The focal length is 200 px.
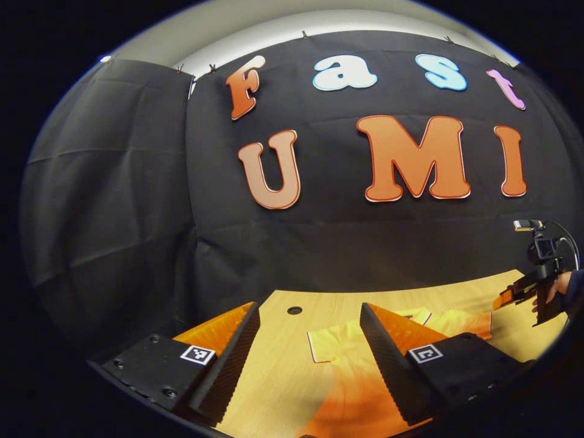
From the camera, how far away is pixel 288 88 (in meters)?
0.614

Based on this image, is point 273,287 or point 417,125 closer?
point 417,125

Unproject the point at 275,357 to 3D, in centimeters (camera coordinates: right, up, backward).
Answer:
(-5.5, -40.9, -38.6)

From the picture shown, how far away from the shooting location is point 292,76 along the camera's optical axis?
59.1 centimetres

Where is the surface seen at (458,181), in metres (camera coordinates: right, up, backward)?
(0.517, 0.140, -0.434)

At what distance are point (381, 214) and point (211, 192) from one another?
67.6 cm

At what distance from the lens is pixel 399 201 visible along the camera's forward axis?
0.560 meters

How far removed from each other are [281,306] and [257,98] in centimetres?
94.8

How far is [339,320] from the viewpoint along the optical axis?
519 mm

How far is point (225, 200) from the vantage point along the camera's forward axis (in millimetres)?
770

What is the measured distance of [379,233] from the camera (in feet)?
2.020

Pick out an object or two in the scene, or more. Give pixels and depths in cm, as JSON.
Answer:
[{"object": "shirt", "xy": [345, 359], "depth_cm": 33.8}, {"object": "table", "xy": [285, 364], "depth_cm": 35.5}]

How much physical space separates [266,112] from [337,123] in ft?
0.963

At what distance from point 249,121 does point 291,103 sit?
18.9 centimetres

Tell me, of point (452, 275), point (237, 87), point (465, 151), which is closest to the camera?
point (465, 151)

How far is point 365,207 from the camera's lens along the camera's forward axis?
615 millimetres

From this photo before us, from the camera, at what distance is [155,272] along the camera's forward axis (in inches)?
22.99

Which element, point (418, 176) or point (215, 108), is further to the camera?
point (215, 108)
